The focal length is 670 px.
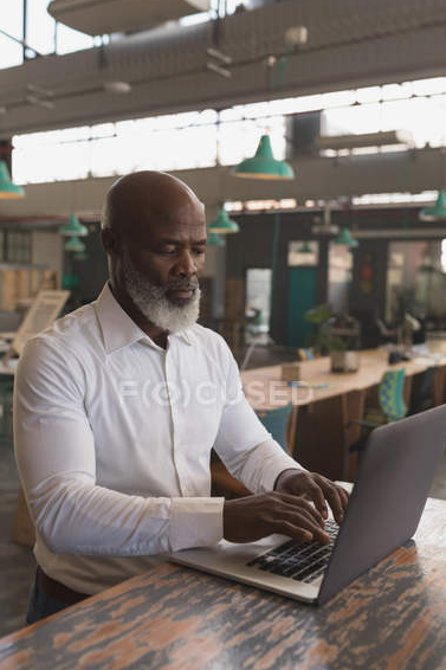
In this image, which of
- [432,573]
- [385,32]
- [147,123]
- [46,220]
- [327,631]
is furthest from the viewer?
[46,220]

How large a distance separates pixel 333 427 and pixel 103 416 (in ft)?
15.1

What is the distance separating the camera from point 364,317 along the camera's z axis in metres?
14.8

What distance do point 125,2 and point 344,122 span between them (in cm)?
836

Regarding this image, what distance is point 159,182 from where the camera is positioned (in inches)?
57.2

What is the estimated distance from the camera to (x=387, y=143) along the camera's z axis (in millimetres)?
9011

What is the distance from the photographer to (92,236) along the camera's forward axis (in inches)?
777

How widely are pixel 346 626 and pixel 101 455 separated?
2.04ft

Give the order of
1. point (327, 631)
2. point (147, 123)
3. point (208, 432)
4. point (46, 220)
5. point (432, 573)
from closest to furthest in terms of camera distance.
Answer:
point (327, 631)
point (432, 573)
point (208, 432)
point (147, 123)
point (46, 220)

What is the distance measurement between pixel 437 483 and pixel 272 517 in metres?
4.86

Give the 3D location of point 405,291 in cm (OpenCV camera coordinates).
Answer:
(445, -106, 1646)

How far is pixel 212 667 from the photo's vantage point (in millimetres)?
923

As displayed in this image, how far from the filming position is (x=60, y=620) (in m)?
1.02

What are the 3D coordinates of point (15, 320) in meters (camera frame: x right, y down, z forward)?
(-3.68, -0.26, 11.92)

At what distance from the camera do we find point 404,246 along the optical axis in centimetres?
1643

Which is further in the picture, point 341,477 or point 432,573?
point 341,477

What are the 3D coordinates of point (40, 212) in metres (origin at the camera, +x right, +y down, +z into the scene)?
(-4.14, -2.78, 15.20)

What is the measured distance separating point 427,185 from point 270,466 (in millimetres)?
10624

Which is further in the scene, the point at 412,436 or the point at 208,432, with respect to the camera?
the point at 208,432

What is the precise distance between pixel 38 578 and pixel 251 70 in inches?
263

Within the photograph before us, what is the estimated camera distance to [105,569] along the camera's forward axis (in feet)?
4.61

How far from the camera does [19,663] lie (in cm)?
91

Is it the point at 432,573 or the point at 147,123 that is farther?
the point at 147,123
